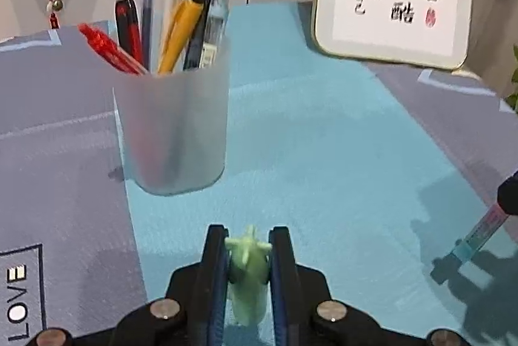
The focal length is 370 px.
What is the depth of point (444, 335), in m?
0.066
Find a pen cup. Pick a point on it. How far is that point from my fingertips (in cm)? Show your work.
Where the fingertips would meet: at (252, 240), depth ≈ 13.1 cm
Pen cup: at (172, 116), depth ≈ 19.6 cm
Forward = object depth - fingertip depth = 19.6 - 13.1 = 6.5 cm
Right of the fingertips ≈ -4.3 cm
Down from the fingertips ≈ -5.0 cm
Distance = √(forward² + right² + down²) = √(6.5² + (-4.3)² + (-5.0)²) = 9.3 cm
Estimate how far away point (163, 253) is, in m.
0.207
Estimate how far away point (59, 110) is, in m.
0.290
